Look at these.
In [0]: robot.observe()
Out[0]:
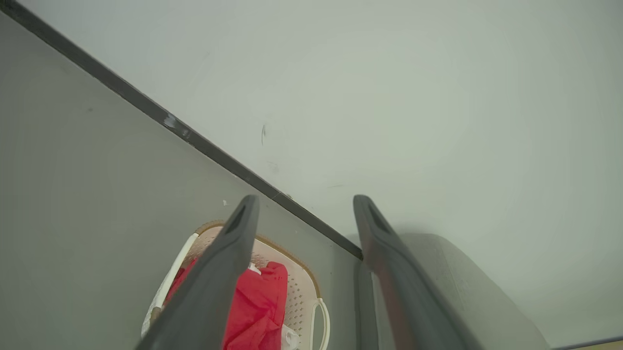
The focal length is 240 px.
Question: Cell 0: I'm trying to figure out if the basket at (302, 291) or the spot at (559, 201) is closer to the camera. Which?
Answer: The basket at (302, 291)

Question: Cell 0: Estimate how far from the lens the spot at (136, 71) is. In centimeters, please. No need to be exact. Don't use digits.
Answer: Fifty-four centimetres

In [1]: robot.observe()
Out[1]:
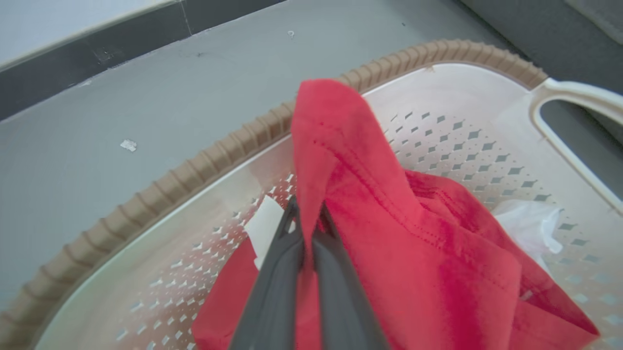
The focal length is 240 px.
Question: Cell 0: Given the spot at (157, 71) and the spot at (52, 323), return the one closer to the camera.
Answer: The spot at (52, 323)

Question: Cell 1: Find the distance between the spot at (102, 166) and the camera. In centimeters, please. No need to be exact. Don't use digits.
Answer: Twenty-three centimetres

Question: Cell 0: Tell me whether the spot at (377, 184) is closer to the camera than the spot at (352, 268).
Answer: Yes

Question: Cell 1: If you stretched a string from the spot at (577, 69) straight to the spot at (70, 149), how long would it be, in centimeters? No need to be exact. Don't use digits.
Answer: Fifty-seven centimetres

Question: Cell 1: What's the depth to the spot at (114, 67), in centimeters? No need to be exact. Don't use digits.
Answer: Twenty-eight centimetres

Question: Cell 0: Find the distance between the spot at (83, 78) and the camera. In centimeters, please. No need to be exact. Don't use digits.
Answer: Fifty-three centimetres

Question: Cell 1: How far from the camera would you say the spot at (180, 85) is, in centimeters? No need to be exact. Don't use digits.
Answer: Twenty-nine centimetres

